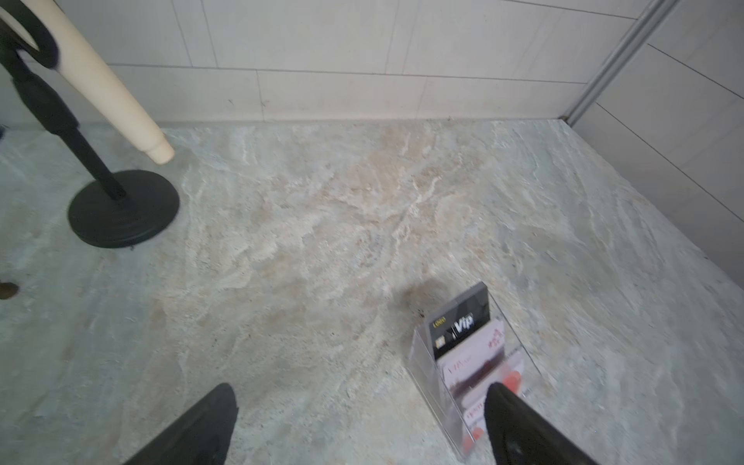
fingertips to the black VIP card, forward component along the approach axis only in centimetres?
Along the tool axis, the black VIP card sits beyond the tool tip by 13.9 centimeters.
